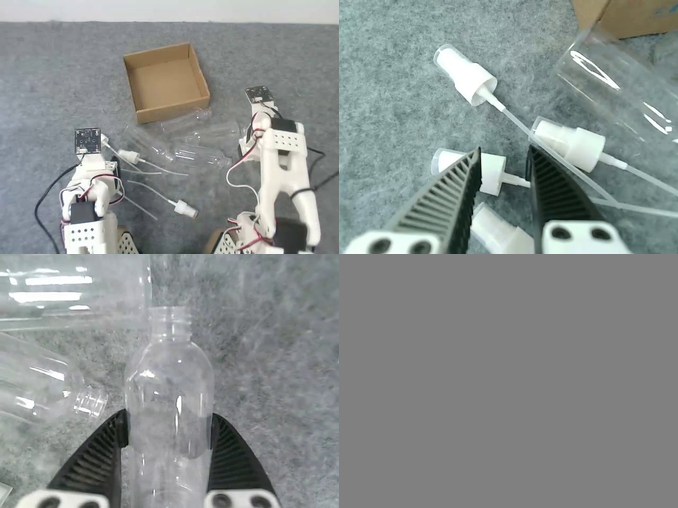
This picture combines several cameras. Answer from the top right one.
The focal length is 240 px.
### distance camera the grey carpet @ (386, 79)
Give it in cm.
It's about 19.5 centimeters away.

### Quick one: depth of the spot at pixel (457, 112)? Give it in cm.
The spot at pixel (457, 112) sits about 17.9 centimeters away.

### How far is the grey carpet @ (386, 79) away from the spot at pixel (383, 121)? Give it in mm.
Around 37 millimeters, point to point.

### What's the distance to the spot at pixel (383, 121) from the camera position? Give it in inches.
It's 7.2 inches away.

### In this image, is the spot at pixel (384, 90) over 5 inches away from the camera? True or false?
true

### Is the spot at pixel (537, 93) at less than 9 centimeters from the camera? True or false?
false

